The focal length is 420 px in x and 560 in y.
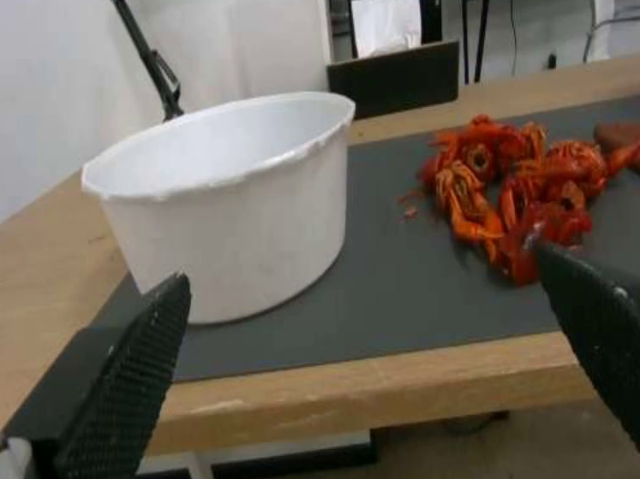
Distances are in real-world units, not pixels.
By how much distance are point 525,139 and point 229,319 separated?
315 millimetres

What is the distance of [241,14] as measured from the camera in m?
0.80

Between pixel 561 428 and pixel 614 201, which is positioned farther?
pixel 561 428

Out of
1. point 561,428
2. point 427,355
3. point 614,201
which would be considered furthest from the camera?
point 561,428

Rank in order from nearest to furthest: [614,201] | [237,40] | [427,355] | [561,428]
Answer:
1. [427,355]
2. [614,201]
3. [237,40]
4. [561,428]

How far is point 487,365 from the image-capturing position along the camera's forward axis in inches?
9.61

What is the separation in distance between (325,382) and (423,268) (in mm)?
111

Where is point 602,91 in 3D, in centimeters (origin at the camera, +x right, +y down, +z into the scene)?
(43.5, -17.0, 63.6)

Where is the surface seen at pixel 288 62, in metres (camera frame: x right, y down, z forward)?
(-0.062, -0.263, 0.833)

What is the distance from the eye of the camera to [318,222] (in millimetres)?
321

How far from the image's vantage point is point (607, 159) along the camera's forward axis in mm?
392

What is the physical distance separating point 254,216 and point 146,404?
211 millimetres

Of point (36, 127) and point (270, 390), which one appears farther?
point (36, 127)

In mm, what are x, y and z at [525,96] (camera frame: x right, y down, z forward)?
(328, -171, 663)

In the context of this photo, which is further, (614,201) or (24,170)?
(24,170)

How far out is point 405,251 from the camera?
1.132 ft

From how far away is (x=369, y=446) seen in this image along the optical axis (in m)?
1.15

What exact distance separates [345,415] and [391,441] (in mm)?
994

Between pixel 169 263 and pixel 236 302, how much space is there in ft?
0.17

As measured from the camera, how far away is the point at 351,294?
31.4 cm

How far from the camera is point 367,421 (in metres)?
0.26

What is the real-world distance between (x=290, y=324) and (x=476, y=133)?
25.8 cm

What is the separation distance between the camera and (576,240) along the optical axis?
311mm
